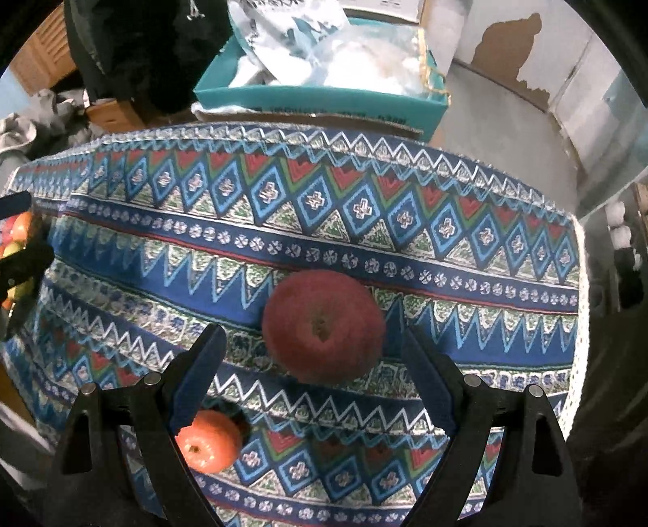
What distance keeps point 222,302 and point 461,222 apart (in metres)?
0.199

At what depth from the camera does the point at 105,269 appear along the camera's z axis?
0.580 ft

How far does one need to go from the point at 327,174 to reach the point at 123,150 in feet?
0.753

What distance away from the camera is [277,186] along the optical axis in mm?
188

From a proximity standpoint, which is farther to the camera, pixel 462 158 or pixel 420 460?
pixel 462 158

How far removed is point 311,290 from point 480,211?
0.159 m

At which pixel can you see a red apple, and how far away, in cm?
(323, 325), 11.9 cm

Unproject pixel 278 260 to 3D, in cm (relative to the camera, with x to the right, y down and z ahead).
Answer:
(-2.6, -0.1, 18.4)

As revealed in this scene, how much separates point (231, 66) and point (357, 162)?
34.5cm

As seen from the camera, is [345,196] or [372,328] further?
[345,196]

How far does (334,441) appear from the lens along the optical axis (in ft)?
0.479

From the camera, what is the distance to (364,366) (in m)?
0.121

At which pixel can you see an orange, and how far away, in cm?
[209, 441], 11.4 cm

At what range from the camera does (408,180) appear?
181 millimetres

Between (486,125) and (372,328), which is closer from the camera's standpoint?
(372,328)

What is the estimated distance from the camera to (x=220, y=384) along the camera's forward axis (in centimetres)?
16.1

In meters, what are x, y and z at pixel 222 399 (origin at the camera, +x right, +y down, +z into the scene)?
(-0.068, 0.102, 0.157)

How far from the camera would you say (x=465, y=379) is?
0.232 ft

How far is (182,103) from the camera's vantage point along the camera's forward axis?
0.572 m
